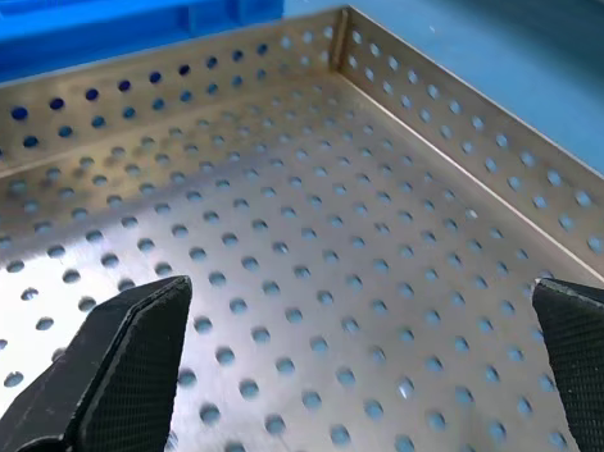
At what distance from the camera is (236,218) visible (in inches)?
8.46

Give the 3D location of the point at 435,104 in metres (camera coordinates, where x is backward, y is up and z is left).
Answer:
(-0.257, 0.061, -0.067)

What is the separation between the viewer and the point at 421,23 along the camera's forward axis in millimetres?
362

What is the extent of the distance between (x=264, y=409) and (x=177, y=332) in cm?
8.0

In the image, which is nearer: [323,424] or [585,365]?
[585,365]

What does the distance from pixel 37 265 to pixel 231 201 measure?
0.263 feet

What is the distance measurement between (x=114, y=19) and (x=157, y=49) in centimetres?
2.2

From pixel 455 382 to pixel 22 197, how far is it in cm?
18.5

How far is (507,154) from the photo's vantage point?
23.5 cm

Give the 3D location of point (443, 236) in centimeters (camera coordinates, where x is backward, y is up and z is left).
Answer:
(-22.3, -0.5, -6.2)

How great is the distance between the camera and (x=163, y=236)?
203mm

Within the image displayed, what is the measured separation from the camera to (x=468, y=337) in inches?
7.39

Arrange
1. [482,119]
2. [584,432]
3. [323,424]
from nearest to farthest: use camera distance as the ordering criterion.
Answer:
[584,432]
[323,424]
[482,119]

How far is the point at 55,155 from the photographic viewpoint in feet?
0.739

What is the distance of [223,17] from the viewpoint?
24.2 centimetres

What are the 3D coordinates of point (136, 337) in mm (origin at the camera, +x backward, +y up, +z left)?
(-74, -17, 24)

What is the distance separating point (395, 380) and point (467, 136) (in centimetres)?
13.4

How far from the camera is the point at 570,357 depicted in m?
0.087

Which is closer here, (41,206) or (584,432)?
(584,432)

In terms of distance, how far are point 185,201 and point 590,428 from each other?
0.174m

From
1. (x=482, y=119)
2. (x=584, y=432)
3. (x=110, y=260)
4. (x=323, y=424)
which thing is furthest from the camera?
(x=482, y=119)

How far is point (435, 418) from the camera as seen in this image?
0.539 feet

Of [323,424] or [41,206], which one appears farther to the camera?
[41,206]
